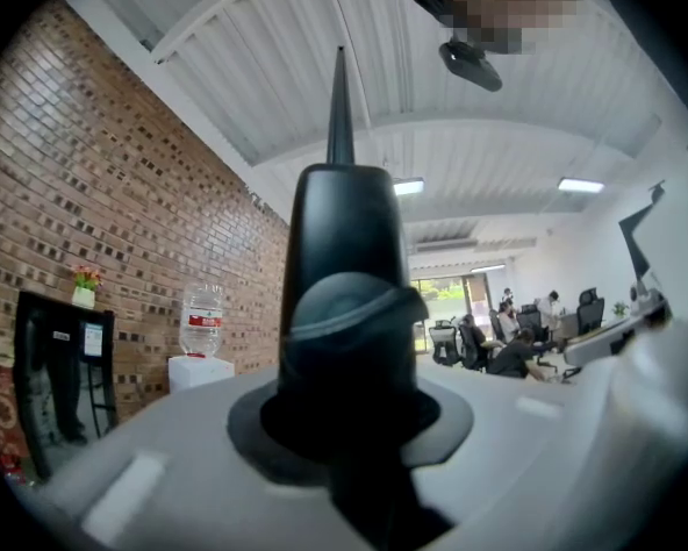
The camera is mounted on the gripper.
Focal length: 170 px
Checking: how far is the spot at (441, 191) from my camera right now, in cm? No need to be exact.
195cm.

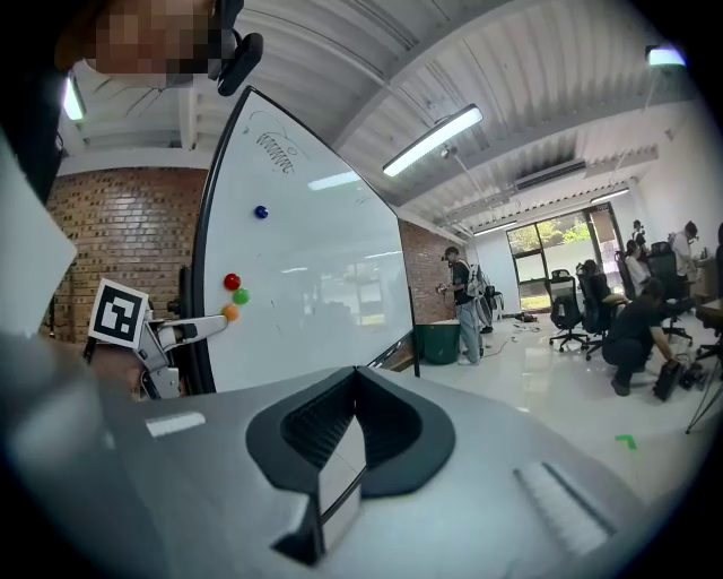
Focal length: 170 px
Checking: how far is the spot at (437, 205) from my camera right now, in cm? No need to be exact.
271cm.

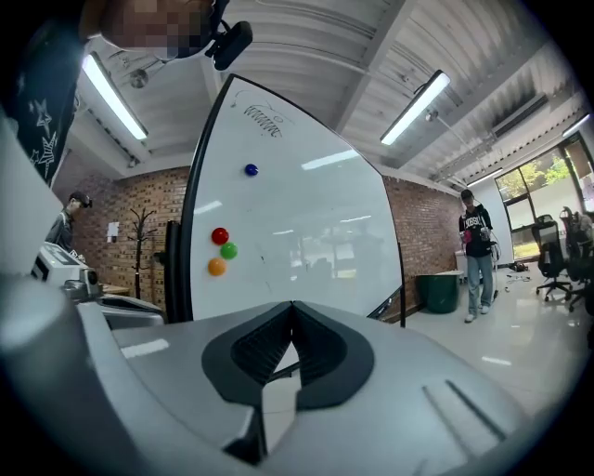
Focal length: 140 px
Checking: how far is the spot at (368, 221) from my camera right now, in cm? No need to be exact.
60cm.

